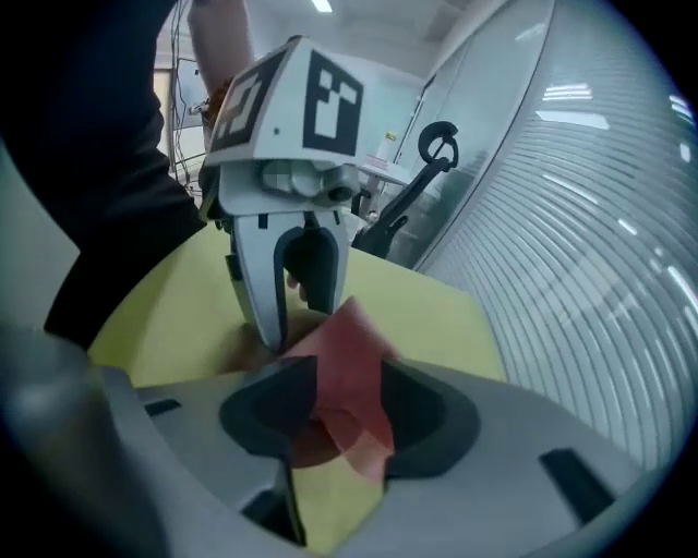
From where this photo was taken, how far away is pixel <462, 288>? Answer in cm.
approximately 44.3 cm

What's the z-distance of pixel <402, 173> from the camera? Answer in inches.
approximately 45.6 in

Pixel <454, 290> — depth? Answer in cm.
approximately 34.1 cm

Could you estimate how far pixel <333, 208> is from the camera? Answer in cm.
approximately 14.0 cm

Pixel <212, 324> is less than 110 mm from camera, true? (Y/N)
N

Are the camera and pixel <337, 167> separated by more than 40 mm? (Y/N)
Y

